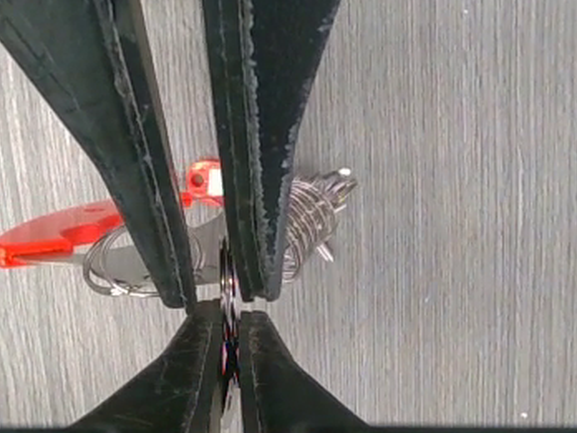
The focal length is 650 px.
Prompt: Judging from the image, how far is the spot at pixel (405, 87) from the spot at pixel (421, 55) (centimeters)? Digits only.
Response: 1.7

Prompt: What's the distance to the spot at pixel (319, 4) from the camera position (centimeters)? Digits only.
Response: 7.9

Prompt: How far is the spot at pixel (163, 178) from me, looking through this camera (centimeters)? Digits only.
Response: 9.6

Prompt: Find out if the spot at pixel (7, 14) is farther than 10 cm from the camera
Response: No

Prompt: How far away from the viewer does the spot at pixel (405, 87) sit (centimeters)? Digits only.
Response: 32.7

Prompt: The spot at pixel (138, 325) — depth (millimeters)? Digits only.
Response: 332

